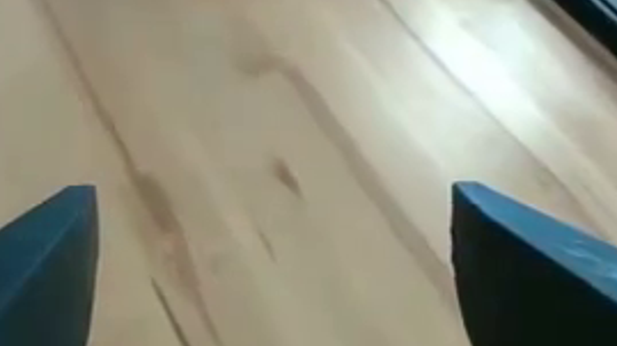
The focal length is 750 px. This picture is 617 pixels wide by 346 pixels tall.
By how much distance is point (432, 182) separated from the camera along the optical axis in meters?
0.394

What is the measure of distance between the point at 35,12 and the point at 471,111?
0.824 feet

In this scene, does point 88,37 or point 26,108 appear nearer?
point 26,108

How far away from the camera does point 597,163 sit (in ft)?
1.449

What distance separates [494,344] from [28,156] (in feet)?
0.899

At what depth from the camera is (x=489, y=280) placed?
0.099 meters

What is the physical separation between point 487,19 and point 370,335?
265mm

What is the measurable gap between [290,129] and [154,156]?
7.5 centimetres

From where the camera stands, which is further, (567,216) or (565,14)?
(565,14)

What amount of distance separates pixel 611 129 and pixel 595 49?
3.07 inches

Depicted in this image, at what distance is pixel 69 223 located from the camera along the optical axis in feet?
0.290

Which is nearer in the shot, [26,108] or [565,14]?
[26,108]

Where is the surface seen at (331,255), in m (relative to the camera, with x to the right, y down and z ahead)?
(0.009, 0.036, 0.345)

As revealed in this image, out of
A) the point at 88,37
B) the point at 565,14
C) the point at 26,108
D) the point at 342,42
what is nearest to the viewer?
the point at 26,108

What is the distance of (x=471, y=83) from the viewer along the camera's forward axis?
0.456m

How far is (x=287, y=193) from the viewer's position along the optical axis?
0.360 m

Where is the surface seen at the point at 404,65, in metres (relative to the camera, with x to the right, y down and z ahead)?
(0.056, -0.065, 0.450)

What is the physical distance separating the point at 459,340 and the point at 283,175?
0.107 metres

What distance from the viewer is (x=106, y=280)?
302 millimetres

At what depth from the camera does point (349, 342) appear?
12.57 inches

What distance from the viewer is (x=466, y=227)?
10.4 centimetres

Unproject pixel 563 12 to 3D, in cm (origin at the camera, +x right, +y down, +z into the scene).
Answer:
(17.7, -11.4, 53.9)

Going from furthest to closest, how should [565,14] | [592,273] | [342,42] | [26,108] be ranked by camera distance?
[565,14] → [342,42] → [26,108] → [592,273]
